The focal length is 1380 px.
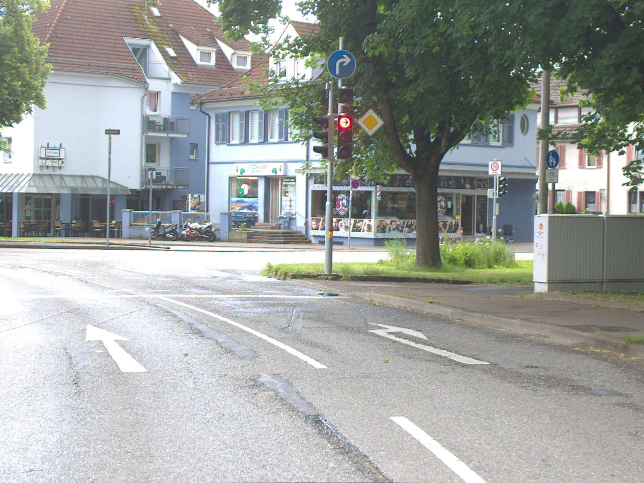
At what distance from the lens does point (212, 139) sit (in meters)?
79.4

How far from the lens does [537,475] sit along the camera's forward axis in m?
7.94

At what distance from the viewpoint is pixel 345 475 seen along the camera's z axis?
7.95m

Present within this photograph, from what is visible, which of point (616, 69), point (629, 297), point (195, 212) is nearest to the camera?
point (616, 69)

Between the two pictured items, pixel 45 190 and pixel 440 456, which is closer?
pixel 440 456

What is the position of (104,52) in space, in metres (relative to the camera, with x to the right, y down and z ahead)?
(-11.95, -10.30, 75.44)

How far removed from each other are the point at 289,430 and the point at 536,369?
413cm

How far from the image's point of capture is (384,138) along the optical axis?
108 feet

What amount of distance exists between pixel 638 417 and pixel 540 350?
4619 mm

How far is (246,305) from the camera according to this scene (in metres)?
20.8

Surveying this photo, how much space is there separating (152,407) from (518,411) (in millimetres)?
2732

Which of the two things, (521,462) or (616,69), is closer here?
(521,462)

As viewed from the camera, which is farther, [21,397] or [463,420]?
[21,397]

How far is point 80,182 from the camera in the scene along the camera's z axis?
73.6 meters

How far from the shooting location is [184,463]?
8241 mm

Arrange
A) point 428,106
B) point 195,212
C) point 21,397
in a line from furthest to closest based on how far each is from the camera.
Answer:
point 195,212 > point 428,106 > point 21,397

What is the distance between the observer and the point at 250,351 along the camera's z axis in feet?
47.1

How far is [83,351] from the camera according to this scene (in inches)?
563

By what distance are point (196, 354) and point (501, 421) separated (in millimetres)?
4735

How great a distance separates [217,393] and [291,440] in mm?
2434

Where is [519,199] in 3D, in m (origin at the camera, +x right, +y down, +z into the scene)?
(9.81, -2.08, 68.69)

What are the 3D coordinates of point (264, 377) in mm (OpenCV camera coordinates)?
(-515, 1203, 12312)

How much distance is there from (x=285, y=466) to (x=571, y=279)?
1474 centimetres
